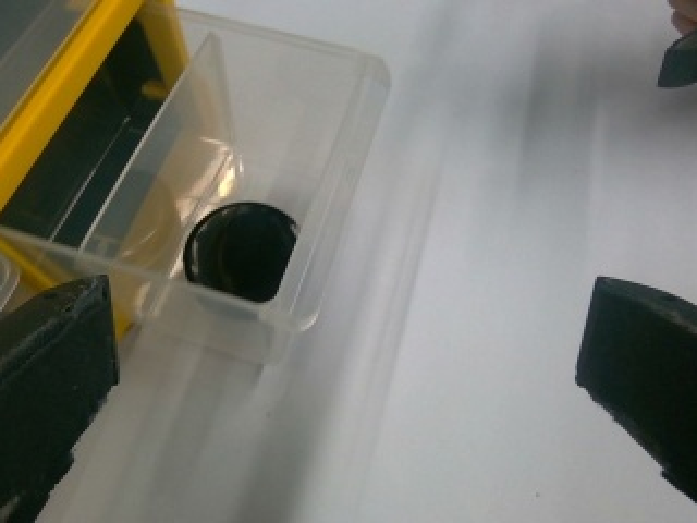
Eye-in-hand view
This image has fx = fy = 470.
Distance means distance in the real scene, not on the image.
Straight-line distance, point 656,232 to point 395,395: 180 mm.
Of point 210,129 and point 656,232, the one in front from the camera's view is point 210,129.
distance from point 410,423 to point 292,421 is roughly 56 mm
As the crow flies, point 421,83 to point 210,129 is 159 mm.
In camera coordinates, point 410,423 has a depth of 229 mm.
